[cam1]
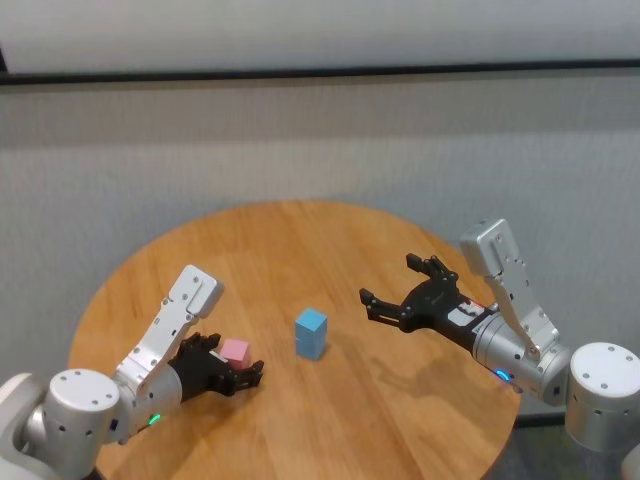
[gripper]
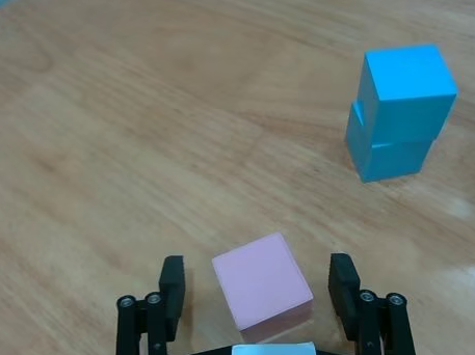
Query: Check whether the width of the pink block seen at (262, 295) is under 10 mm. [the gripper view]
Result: no
